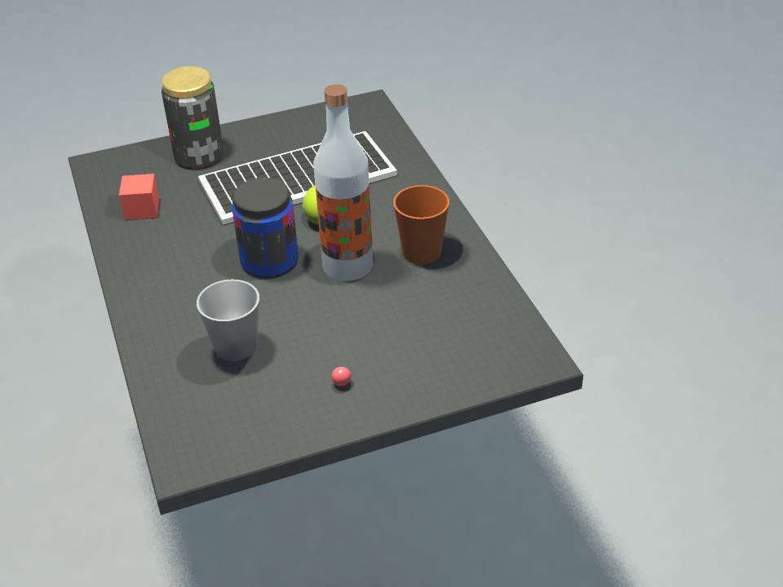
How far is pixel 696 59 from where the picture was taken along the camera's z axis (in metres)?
3.630

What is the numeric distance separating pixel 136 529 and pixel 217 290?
0.956 m

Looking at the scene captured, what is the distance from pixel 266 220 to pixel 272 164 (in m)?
0.289

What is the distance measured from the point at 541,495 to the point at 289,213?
3.324 feet

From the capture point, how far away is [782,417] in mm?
2449

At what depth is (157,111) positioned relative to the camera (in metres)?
3.481

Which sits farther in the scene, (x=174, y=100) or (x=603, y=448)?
(x=603, y=448)

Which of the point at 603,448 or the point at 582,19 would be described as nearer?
the point at 603,448

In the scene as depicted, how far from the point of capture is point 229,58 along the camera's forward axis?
372.0cm

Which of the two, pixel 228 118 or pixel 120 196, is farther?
pixel 228 118

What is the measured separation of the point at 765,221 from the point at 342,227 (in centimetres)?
178.5

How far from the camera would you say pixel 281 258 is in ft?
5.306

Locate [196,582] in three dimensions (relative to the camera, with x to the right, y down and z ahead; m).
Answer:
(-0.384, 0.570, 2.171)

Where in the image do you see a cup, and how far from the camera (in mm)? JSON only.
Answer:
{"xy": [421, 231], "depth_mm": 1595}

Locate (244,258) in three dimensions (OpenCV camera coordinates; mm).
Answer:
(-217, -52, 1624)

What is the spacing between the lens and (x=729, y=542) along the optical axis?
86.84 inches

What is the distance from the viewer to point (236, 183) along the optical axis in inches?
70.48

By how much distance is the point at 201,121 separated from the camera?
70.50 inches
